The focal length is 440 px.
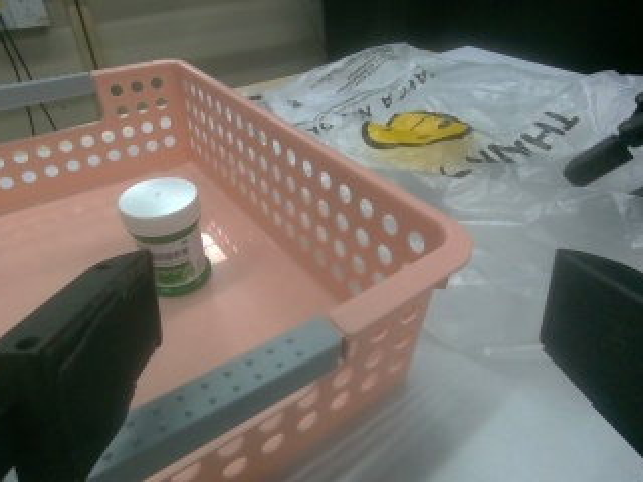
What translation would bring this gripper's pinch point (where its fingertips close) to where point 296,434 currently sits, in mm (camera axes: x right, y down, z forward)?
(-15, 66, 51)

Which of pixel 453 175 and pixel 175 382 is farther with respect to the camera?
pixel 453 175

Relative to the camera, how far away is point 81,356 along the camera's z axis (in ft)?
0.207

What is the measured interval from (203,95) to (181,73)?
0.042 meters

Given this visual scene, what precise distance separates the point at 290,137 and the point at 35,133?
141.1 centimetres

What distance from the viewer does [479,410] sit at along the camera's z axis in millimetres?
195

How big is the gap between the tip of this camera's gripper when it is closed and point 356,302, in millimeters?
19

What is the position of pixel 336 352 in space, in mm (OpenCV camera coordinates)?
(4, 31, 120)

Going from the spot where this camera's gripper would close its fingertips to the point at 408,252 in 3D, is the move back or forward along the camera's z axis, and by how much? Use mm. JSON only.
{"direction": "forward", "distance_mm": 64}

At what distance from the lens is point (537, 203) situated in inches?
12.36

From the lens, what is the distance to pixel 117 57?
138.4 cm

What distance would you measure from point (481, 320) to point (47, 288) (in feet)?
0.808

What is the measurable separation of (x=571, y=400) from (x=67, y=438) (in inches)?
8.21

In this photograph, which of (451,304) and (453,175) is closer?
(451,304)

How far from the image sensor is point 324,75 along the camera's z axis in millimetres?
453

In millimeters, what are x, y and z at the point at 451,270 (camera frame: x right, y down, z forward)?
(42, 9, 142)

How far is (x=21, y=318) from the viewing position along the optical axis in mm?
229

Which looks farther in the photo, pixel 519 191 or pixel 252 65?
pixel 252 65

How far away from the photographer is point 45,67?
1.253 meters

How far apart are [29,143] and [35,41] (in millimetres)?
1201

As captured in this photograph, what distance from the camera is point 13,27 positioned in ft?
3.758

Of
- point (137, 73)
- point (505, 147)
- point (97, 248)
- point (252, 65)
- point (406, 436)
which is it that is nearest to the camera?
point (406, 436)

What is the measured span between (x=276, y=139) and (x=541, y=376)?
179 millimetres

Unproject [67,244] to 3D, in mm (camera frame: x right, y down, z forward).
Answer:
(-168, 2, 280)

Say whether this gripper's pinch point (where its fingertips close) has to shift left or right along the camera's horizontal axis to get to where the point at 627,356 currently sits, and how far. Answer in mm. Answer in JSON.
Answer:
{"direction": "right", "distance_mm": 45}

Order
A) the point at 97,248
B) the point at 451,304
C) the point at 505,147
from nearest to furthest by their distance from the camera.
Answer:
the point at 451,304 → the point at 97,248 → the point at 505,147

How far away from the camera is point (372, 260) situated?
20.2 cm
